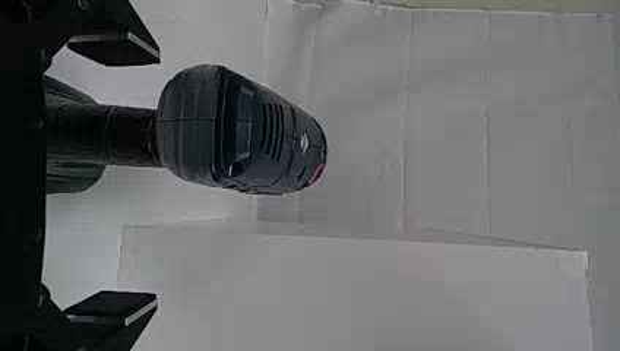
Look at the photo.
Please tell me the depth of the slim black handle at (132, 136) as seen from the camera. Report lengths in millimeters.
about 146 mm
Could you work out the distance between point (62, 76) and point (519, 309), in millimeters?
about 393 mm
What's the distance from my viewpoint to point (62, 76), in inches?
about 8.4 in
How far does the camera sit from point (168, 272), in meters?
about 0.277 m
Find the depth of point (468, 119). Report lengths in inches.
about 35.1 in
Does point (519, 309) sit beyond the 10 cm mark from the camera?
yep
